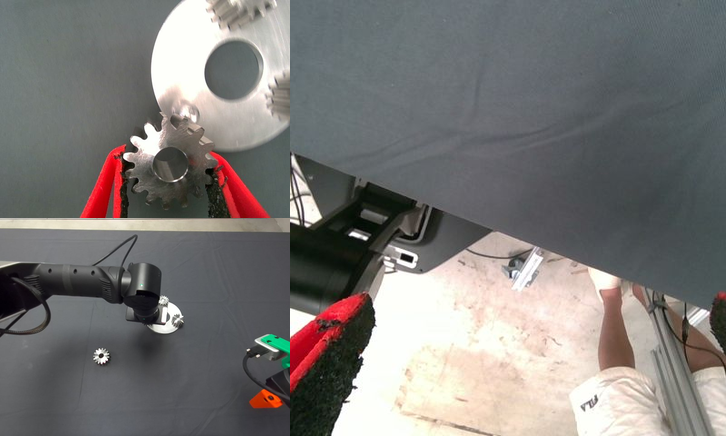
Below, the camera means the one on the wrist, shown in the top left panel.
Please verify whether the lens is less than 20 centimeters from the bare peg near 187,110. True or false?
True
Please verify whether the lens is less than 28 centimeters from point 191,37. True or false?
True
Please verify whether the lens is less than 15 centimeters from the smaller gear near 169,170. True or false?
True
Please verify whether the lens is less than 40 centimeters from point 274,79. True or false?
True
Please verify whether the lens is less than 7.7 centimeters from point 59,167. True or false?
False
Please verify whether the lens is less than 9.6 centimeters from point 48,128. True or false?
False
